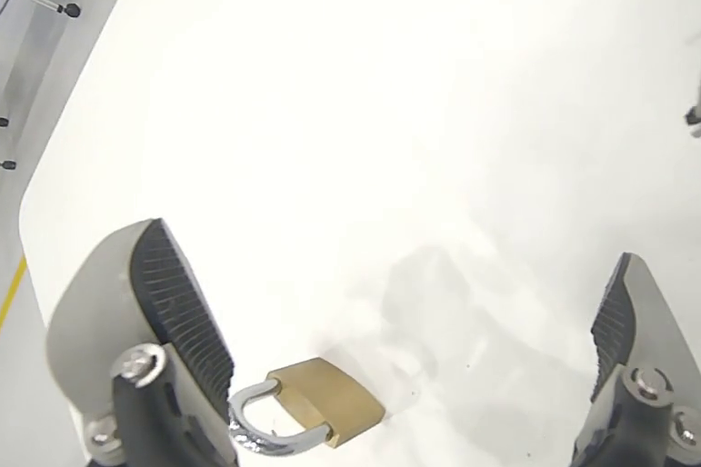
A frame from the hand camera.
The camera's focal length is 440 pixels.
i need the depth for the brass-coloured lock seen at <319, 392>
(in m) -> Around 0.187 meters.
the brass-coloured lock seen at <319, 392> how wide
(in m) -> Just about 0.031 meters.
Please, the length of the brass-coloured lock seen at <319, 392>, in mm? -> 45 millimeters end to end.
